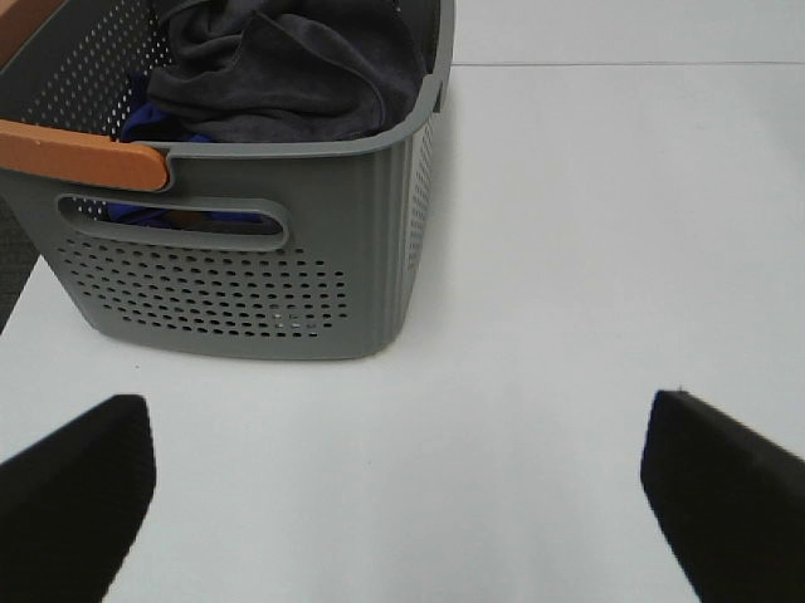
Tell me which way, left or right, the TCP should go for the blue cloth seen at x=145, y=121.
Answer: left
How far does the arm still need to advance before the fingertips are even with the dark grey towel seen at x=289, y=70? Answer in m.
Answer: 0.403 m
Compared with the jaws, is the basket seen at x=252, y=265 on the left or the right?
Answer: left
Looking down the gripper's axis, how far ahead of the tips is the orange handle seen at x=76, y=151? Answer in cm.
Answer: 18.5 cm
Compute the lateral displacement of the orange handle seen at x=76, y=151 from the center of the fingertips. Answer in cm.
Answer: left by 14.4 cm
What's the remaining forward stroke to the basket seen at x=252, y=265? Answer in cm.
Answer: 22.5 cm
